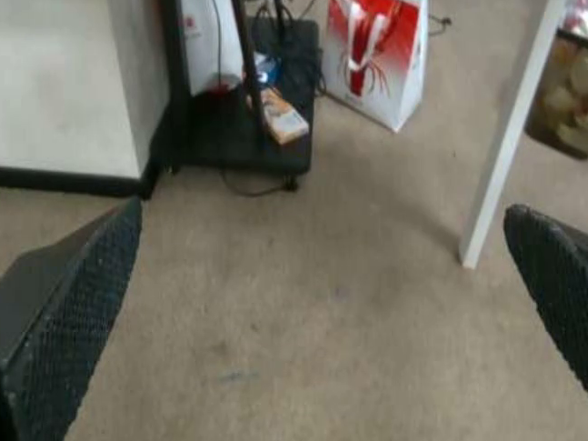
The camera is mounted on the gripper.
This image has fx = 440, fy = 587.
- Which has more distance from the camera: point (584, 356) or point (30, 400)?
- point (584, 356)
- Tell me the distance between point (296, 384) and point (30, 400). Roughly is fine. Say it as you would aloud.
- eighty-six centimetres
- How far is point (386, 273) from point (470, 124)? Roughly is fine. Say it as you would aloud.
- fifty-seven centimetres
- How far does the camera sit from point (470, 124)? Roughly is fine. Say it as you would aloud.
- one hundred thirty-nine centimetres
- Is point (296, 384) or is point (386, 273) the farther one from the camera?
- point (386, 273)
